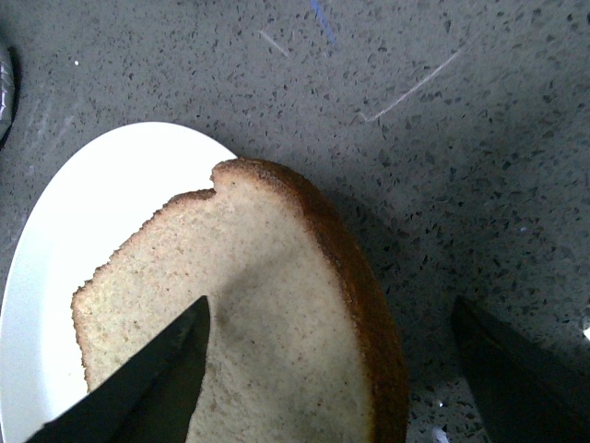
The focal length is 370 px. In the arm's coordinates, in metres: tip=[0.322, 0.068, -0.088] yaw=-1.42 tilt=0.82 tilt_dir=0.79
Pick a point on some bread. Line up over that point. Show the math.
Bread: at (268, 315)
Where the gripper would land: (324, 308)
Offset right in the picture: about -0.008 m
Offset up in the picture: about -0.002 m
Picture right, in the arm's axes = (cos(yaw), sin(yaw)) = (cos(-1.42), sin(-1.42)) = (0.150, -0.989)
Picture up, in the arm's axes = (-sin(yaw), cos(yaw)) = (0.989, 0.150)
Move = offset right * picture right + offset up * picture up = -0.008 * (0.150, -0.989) + (-0.002) * (0.989, 0.150) = (-0.003, 0.008) m
Goal = tip + move = (0.322, 0.068) + (-0.003, 0.008) = (0.319, 0.076) m
Length of the move = sqrt((-0.003)^2 + 0.008^2) = 0.009 m
Already lined up (within 0.02 m)? 0.009 < 0.02, so yes
